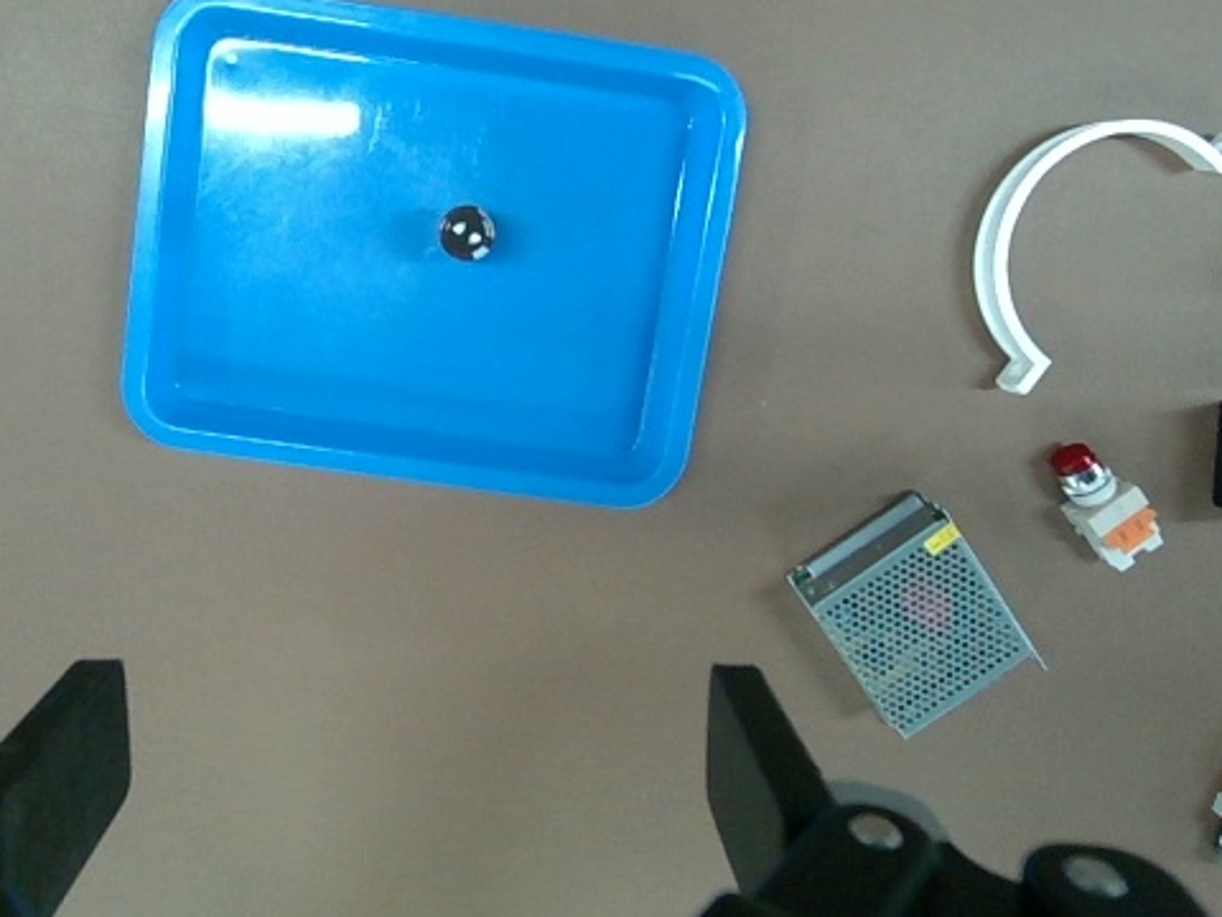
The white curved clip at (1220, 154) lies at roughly 57.8 centimetres from the camera.
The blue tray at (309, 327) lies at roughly 59.6 centimetres from the camera.
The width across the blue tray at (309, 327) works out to 33.4 centimetres.
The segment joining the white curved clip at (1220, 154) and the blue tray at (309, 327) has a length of 55.1 centimetres.
